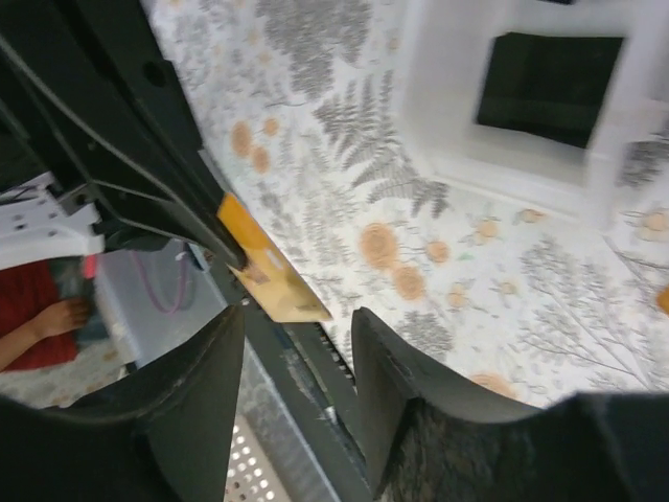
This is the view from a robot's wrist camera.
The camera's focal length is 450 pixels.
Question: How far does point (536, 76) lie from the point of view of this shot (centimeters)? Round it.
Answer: about 28 cm

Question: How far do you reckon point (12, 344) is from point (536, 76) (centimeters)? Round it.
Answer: about 128 cm

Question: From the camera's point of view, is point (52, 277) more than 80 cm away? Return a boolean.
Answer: true

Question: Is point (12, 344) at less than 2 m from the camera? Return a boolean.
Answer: true

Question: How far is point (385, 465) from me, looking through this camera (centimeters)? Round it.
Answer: about 10 cm

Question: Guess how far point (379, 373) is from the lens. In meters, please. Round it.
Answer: about 0.10 m

